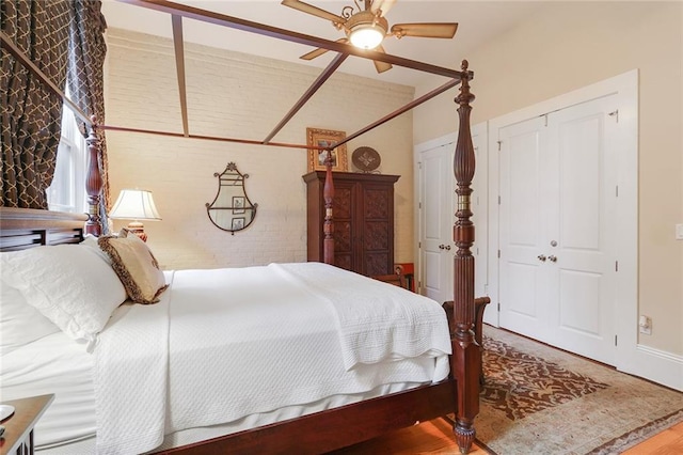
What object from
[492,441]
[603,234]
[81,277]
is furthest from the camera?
[603,234]

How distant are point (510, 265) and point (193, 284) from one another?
317cm

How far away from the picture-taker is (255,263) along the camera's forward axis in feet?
13.5

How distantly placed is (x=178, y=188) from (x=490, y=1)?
12.4ft

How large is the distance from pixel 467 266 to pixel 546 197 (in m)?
2.17

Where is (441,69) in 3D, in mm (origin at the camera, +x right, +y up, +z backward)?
(488, 771, -1588)

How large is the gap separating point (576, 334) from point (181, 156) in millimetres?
4440

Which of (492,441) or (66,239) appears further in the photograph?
(66,239)

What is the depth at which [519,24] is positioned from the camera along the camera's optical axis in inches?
135

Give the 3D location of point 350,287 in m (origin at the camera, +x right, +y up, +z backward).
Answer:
(0.05, -0.35, -1.87)

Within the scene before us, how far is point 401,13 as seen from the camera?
325cm

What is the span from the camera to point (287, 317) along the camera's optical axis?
1.37m

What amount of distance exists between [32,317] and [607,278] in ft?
12.0

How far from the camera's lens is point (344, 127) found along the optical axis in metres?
4.62

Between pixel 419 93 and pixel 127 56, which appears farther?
pixel 419 93

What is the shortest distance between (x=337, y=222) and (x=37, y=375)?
3157mm

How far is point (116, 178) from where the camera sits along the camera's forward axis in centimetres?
353

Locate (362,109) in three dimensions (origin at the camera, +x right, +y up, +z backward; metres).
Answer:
(0.30, 1.73, -4.75)

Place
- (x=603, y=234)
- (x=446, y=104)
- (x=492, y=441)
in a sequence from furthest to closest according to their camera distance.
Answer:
(x=446, y=104)
(x=603, y=234)
(x=492, y=441)

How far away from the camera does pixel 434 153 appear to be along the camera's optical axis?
4.62 meters

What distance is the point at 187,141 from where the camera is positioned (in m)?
3.77

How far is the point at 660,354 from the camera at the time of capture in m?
2.38
